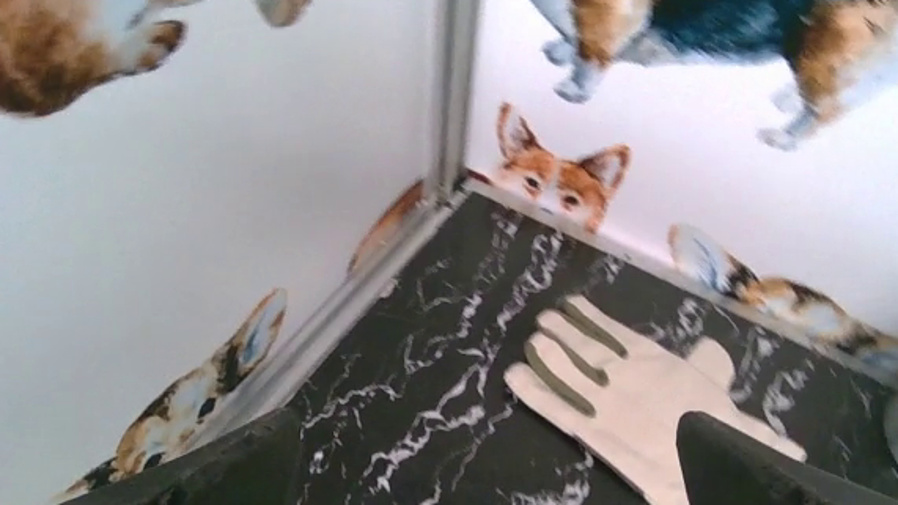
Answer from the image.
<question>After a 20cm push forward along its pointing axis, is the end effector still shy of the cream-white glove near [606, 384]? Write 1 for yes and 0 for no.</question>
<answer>1</answer>
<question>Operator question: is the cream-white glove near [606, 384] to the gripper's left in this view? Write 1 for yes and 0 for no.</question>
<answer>0</answer>
